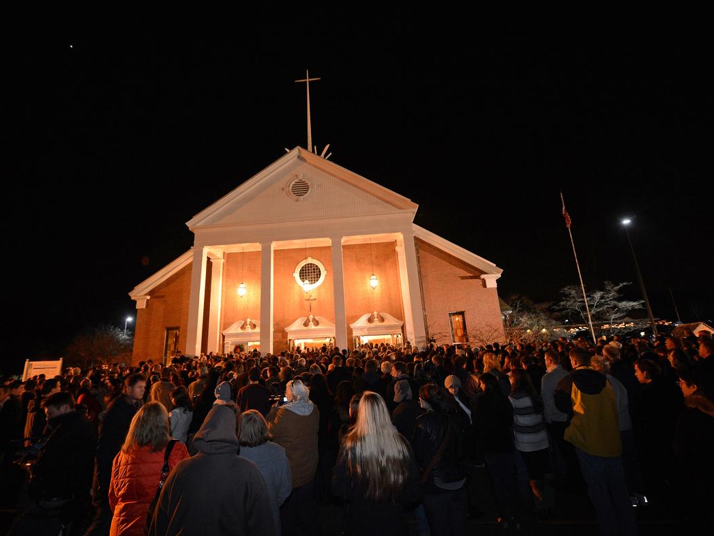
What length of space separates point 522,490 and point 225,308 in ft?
65.4

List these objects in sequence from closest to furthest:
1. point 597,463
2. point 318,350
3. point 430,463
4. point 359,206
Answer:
point 430,463 < point 597,463 < point 318,350 < point 359,206

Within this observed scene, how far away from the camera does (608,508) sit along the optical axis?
4.24 m

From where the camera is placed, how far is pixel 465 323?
71.2ft

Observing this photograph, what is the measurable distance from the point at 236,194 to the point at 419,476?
20178 millimetres

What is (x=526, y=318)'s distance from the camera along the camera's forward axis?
2733cm

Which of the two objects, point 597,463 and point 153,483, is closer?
point 153,483

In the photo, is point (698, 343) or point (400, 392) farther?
point (698, 343)

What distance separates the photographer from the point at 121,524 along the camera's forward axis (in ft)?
10.2

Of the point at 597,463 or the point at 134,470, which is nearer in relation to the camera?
the point at 134,470

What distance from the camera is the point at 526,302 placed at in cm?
3335

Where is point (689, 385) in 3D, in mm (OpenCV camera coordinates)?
(3206, 1136, 3799)

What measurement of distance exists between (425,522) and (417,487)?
7.53 ft

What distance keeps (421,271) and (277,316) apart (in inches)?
357

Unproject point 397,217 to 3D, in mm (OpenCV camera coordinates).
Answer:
(2192, -2763, 20316)

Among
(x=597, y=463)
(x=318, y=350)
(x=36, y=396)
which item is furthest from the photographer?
(x=318, y=350)

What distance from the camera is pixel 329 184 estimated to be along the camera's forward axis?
21.1 m

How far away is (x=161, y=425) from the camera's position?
10.4ft

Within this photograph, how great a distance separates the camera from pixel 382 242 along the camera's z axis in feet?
76.6

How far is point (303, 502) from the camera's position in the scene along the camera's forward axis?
12.9 feet

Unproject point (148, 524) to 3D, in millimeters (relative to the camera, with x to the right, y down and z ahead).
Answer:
(-1675, 2057, 2827)

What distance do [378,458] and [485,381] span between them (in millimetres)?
2711

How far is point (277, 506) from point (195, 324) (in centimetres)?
1714
